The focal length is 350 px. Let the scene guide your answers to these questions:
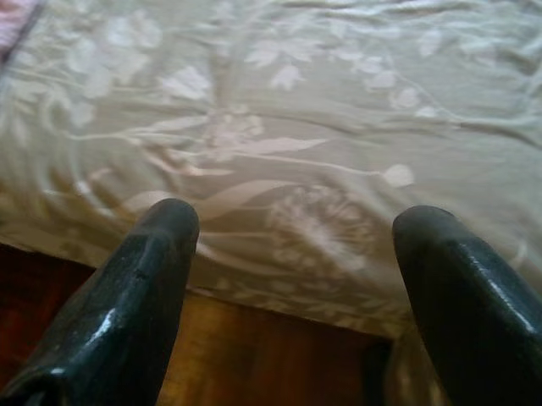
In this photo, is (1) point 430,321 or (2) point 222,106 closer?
(1) point 430,321

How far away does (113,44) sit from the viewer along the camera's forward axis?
366mm

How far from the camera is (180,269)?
0.269 feet

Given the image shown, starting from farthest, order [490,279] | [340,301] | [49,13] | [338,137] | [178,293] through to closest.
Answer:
[49,13], [340,301], [338,137], [178,293], [490,279]

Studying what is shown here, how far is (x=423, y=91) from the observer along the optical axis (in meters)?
0.294

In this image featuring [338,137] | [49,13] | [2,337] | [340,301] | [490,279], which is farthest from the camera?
[2,337]

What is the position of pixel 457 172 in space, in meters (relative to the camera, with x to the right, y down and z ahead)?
(0.147, -0.024, 0.263)

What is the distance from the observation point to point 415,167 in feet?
0.884

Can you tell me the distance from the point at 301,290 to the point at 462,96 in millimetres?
227

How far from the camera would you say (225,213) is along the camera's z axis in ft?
0.965

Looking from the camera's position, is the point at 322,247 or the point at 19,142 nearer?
the point at 322,247

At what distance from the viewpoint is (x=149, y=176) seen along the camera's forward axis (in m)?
0.309

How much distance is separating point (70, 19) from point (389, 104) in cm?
37.0

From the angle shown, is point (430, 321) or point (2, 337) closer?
point (430, 321)

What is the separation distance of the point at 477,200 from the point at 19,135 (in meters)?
0.423

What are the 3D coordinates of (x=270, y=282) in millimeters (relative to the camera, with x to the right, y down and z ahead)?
(0, 79, 335)

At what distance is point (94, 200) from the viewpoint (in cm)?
32.0

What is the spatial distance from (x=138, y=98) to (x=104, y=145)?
57 mm

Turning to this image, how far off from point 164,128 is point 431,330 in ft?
0.961

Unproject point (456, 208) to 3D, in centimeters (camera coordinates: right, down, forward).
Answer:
(14.1, 0.4, 25.4)

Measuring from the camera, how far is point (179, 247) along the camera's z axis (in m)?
0.081

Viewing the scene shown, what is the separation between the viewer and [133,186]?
0.311 m

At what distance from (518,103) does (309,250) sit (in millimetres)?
213
